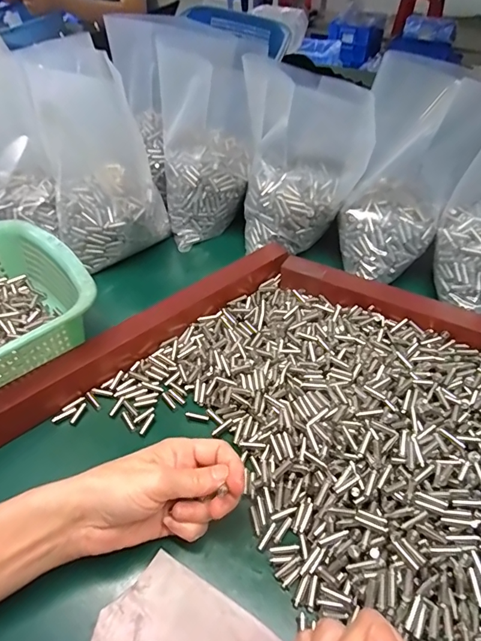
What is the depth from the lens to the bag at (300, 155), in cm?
49.6
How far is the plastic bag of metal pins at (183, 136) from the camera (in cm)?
56.3
